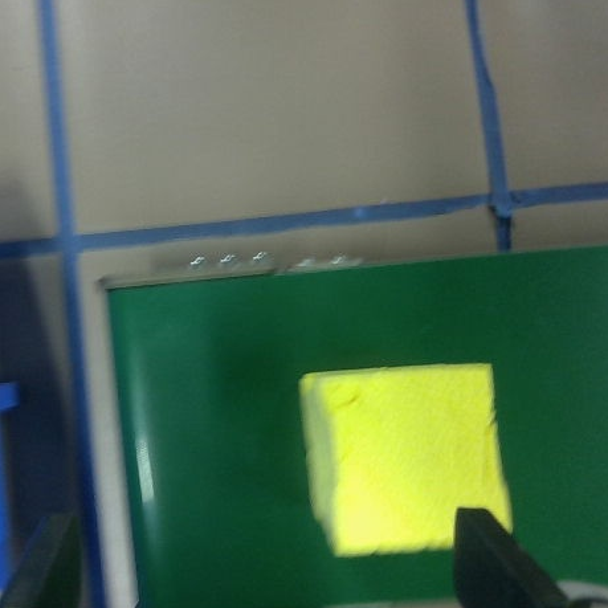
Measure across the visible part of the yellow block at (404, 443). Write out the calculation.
True size ≈ 6.9 cm
Opposite edges: (398, 367), (414, 550)
Size in pixels = √((414 - 398)² + (550 - 367)²) = 184 px
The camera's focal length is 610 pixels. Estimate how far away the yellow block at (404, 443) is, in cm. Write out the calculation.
Depth = focal length · true size / size in pixels = 610 · 6.9 / 184 = 22.9 cm
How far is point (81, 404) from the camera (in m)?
0.340
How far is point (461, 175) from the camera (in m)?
0.339
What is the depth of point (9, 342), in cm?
34.5
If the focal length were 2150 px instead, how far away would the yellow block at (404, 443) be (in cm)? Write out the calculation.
Depth = focal length · true size / size in pixels = 2150 · 6.9 / 184 = 80.6 cm
